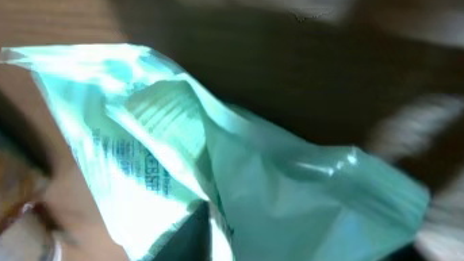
[request] Measure how far the green packet is from the gripper's fingertips.
[reply] 0.8 inches
